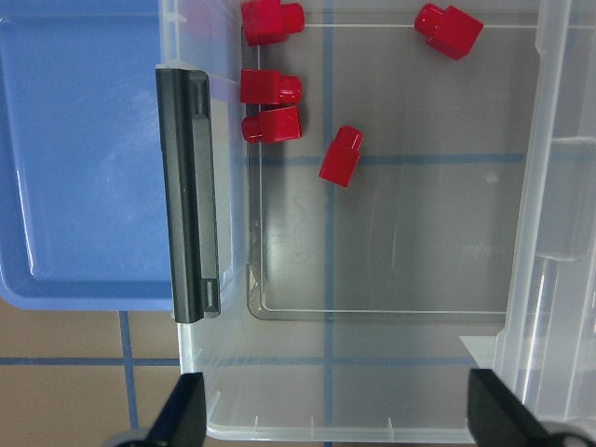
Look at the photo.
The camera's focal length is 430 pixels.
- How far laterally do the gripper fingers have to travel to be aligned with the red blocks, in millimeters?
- Right 27 mm
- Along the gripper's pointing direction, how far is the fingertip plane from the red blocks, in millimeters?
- 271 mm
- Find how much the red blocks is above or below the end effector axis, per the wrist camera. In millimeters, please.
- Up 94 mm
